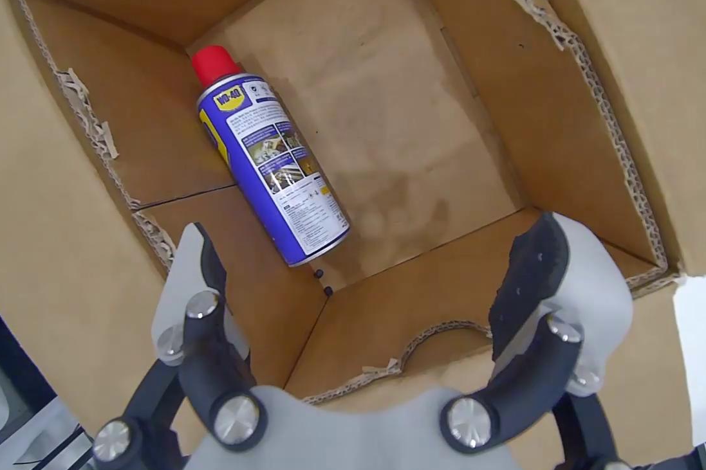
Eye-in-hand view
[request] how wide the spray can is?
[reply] 0.063 m
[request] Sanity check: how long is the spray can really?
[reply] 0.195 m
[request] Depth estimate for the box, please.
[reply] 0.133 m
